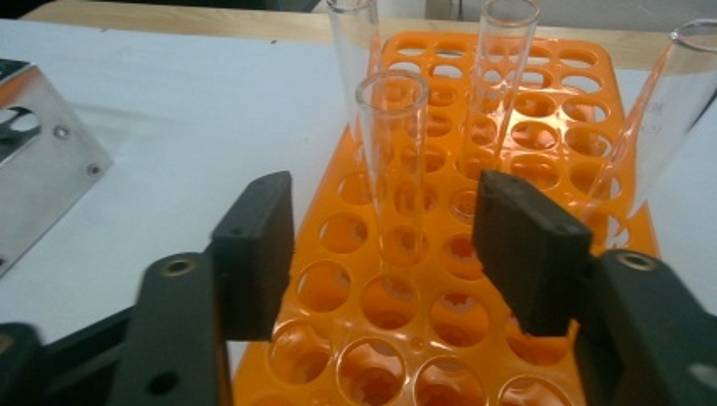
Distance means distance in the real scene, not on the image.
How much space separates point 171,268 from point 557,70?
0.663ft

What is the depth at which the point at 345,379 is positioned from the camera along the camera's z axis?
106mm

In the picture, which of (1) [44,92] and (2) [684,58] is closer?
(2) [684,58]

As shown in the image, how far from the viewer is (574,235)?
0.07m

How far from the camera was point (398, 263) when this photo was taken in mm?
128

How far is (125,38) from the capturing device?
0.37 metres

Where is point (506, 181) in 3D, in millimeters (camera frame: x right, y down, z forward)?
(37, -5, 90)

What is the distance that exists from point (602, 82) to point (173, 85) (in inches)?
11.92

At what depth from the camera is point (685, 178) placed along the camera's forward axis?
0.665 feet

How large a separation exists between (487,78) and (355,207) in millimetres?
65

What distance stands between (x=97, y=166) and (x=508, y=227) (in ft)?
0.84

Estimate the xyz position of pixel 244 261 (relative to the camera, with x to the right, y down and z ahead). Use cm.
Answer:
(-2.2, 1.1, 7.2)

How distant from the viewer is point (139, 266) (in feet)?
0.64

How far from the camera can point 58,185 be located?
8.49 inches

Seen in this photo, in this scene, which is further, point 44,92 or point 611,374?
point 44,92

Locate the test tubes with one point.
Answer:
(394, 161)

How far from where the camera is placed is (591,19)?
157.9 centimetres

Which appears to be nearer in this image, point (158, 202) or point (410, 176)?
point (410, 176)
